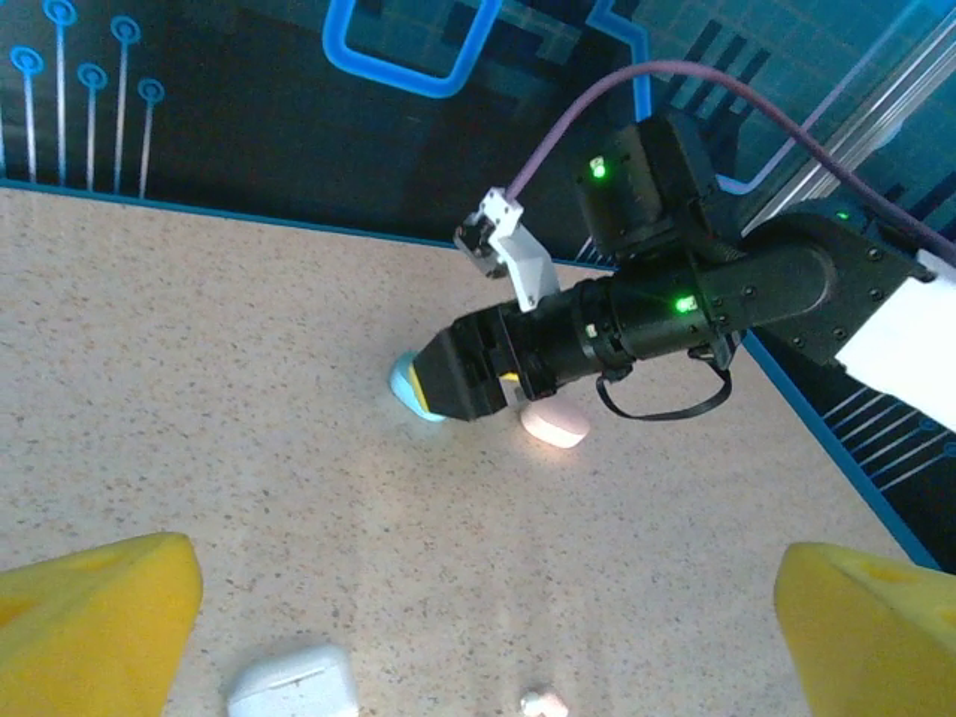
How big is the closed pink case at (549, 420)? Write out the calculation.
Physical size ≈ 5.9 cm
Edges: (522, 411), (587, 433)
Size in pixels = √((587 − 522)² + (433 − 411)²) = 69 px
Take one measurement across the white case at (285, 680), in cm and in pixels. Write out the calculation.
Physical size ≈ 5.5 cm
Edges: (236, 680), (353, 680)
Size in pixels = 353 − 236 = 117 px
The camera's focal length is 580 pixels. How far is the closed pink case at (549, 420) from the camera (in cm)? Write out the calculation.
Distance = focal length × physical size / size in pixels = 580 × 5.9 / 69 = 49.6 cm
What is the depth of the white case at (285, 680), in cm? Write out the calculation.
Distance = focal length × physical size / size in pixels = 580 × 5.5 / 117 = 27.3 cm
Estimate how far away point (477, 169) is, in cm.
60.0
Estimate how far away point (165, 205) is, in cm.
49.2
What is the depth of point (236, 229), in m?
0.501
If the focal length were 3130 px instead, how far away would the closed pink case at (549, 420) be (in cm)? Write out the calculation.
Distance = focal length × physical size / size in pixels = 3130 × 5.9 / 69 = 267.6 cm
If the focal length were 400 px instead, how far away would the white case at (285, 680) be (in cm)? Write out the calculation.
Distance = focal length × physical size / size in pixels = 400 × 5.5 / 117 = 18.8 cm
